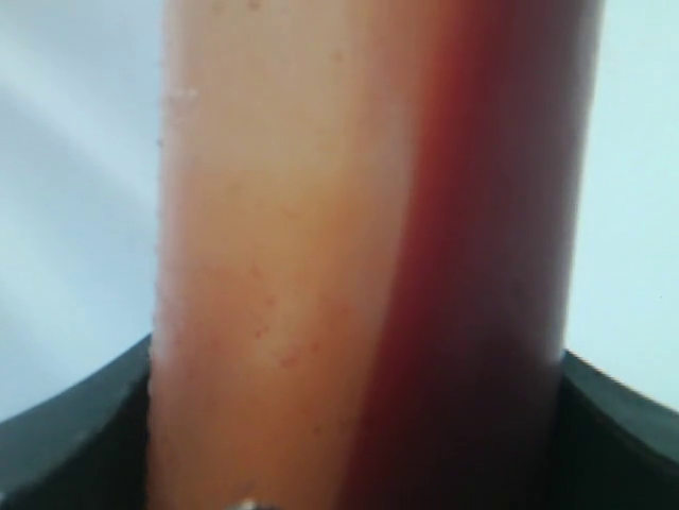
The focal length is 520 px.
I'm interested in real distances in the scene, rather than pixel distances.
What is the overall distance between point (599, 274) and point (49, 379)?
16.91 inches

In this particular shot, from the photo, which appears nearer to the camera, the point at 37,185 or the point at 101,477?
the point at 101,477

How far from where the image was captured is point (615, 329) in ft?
1.064

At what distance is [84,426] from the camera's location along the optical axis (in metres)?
0.075

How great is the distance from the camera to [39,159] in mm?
450

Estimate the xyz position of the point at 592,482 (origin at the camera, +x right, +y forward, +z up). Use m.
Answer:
(0.039, 0.082, -0.039)

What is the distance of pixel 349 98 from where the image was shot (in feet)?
0.213

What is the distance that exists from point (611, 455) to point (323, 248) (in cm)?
5.3

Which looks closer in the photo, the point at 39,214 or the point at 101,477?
the point at 101,477

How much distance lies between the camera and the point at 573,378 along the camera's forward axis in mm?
90

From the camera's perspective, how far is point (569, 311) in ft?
1.228

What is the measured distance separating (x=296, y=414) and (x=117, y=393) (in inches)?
1.30

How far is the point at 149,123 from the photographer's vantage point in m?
0.462

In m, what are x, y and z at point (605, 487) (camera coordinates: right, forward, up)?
(0.040, 0.079, -0.038)

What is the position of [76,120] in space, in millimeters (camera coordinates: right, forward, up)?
(-226, 456, 96)

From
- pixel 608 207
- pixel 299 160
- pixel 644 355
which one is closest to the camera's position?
pixel 299 160

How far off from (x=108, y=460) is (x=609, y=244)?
1.177 feet

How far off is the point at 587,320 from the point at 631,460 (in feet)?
1.009

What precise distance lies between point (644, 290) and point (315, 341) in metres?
0.309

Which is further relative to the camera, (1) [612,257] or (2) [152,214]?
(2) [152,214]

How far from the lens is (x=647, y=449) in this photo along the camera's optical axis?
71mm

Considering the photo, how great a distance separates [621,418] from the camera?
0.256 ft

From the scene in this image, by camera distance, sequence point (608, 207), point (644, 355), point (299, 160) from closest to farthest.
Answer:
point (299, 160) → point (644, 355) → point (608, 207)
